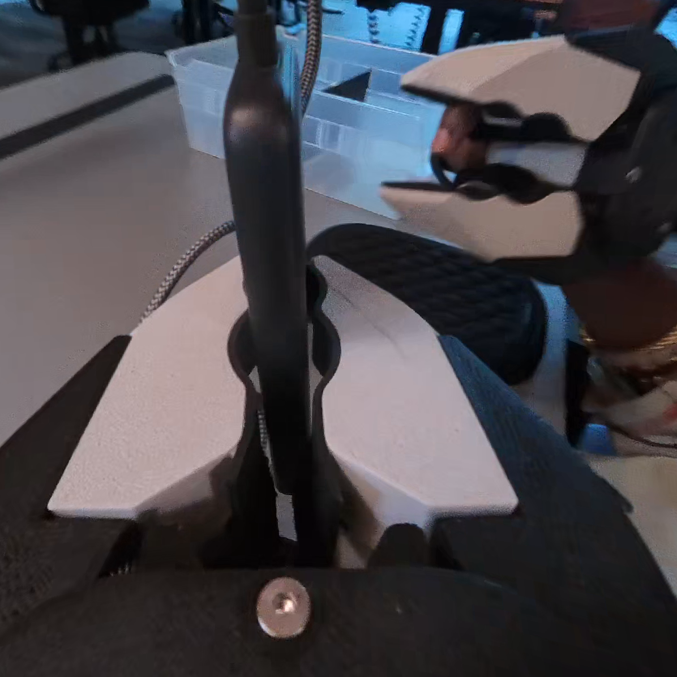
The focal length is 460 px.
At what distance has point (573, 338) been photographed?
14.77 inches

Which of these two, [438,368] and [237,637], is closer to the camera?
[237,637]

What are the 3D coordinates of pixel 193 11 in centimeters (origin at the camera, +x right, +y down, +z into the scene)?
(-95.9, -217.1, 270.2)

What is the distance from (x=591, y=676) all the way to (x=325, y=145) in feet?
1.39

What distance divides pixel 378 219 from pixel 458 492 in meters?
0.39

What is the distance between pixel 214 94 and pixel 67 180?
0.17 meters

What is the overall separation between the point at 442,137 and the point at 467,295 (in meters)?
0.15

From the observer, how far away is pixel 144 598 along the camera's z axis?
0.168 ft

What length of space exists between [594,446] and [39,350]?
1.156 ft

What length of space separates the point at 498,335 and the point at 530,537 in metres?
0.26

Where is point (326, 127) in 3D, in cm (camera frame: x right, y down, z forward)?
(-1.2, -19.7, 40.0)

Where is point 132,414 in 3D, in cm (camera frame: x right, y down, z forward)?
(-3.5, 1.2, 7.5)

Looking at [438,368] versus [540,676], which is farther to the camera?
[438,368]

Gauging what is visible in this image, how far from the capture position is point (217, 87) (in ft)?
1.39

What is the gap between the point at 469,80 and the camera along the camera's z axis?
0.14 metres

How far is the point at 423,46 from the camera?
161.4 centimetres

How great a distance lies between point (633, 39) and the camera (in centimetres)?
16.1

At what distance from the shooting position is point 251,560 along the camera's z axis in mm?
210

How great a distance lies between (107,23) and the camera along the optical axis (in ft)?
7.38

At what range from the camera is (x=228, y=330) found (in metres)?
0.09
